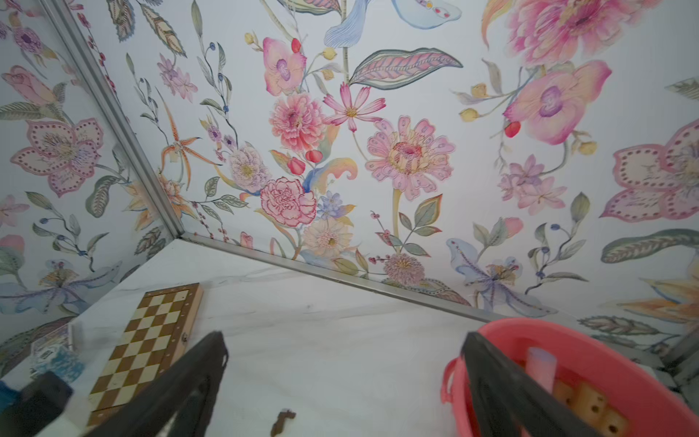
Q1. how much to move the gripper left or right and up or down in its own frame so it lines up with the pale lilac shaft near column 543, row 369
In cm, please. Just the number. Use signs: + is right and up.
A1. (21.8, -17.6)

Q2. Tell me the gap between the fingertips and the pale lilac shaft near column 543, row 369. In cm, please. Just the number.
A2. 29.9

